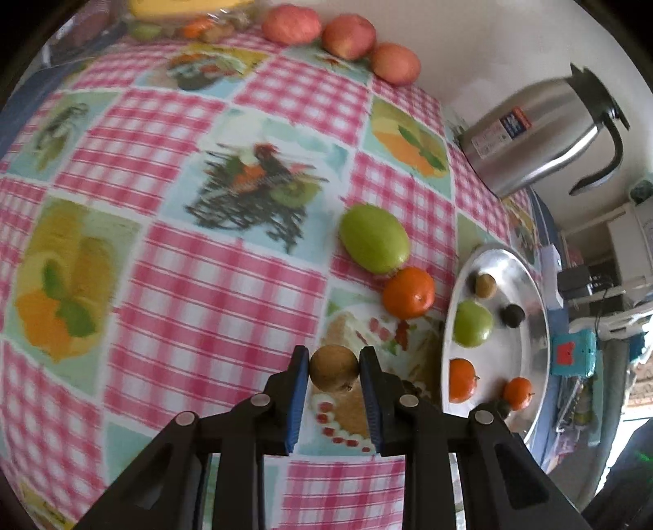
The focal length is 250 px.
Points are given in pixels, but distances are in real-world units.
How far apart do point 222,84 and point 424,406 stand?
0.933ft

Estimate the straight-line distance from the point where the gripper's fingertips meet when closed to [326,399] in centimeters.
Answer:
4.2

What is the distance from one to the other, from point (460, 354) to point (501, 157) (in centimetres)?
26.9

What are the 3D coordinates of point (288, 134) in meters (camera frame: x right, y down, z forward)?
(-0.036, -0.128, 0.179)

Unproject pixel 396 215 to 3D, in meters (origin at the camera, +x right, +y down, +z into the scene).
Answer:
(0.056, -0.061, 0.203)

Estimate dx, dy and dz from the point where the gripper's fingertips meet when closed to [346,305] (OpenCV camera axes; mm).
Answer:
(11, -22, 38)

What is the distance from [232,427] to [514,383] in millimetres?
286

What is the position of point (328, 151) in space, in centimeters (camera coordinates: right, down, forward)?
(-0.2, -11.5, 19.1)

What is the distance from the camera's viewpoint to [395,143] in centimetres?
22.6

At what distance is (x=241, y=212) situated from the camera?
0.502ft

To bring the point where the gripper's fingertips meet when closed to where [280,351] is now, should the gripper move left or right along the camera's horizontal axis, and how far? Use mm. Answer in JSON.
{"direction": "left", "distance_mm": 30}

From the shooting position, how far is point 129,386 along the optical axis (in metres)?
0.103

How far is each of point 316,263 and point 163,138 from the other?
16.0 centimetres

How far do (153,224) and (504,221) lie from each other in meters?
0.404

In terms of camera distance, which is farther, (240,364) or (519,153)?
(519,153)

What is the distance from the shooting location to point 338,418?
14.9 cm

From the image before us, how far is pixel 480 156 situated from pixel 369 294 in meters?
0.281

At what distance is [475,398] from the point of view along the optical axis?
20.3cm

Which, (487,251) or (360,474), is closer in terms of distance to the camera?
(360,474)

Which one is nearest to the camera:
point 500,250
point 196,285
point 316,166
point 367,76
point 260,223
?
point 196,285

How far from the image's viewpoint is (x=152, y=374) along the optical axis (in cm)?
11.1

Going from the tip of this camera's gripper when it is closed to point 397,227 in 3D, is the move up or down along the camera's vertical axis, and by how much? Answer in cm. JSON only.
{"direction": "up", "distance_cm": 7.3}

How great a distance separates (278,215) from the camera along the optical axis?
163mm

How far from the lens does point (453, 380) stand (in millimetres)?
161

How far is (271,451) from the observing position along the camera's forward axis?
6.3cm

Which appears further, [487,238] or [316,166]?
[487,238]

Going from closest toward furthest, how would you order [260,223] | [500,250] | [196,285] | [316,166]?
[196,285], [260,223], [316,166], [500,250]
